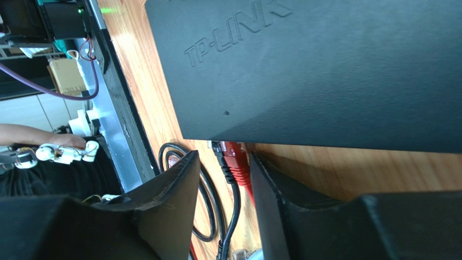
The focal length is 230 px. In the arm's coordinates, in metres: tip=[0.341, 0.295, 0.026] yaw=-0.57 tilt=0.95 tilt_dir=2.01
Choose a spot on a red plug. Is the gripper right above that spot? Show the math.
Red plug: at (239, 162)
Going straight down, the gripper lands at: (227, 156)
Gap right in the image: about 0.011 m
Gap up in the image: about 0.000 m
Image right, in the arm's axes = (cos(yaw), sin(yaw)) = (cos(-0.57), sin(-0.57)) = (0.842, -0.540)
Image up, in the arm's axes = (-sin(yaw), cos(yaw)) = (0.540, 0.842)
Move = gap right * image right + gap up * image up = 0.011 * (0.842, -0.540) + 0.000 * (0.540, 0.842) = (0.009, -0.006) m
Target = tip + move = (0.341, 0.295) + (0.009, -0.006) = (0.350, 0.289) m
Length of the move = sqrt(0.009^2 + (-0.006)^2) = 0.011 m
Lined up (within 0.02 m)? 0.011 < 0.02, so yes
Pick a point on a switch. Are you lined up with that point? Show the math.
Switch: at (326, 70)
Going straight down, the gripper lands at: (227, 156)
Gap right in the image: about 0.065 m
Gap up in the image: about 0.065 m
Image right, in the arm's axes = (cos(yaw), sin(yaw)) = (cos(-0.57), sin(-0.57)) = (0.842, -0.540)
Image up, in the arm's axes = (-sin(yaw), cos(yaw)) = (0.540, 0.842)
Move = gap right * image right + gap up * image up = 0.065 * (0.842, -0.540) + 0.065 * (0.540, 0.842) = (0.090, 0.020) m
Target = tip + move = (0.341, 0.295) + (0.090, 0.020) = (0.431, 0.315) m
Length of the move = sqrt(0.090^2 + 0.020^2) = 0.092 m
Lined up (within 0.02 m)? 0.092 >= 0.02, so no
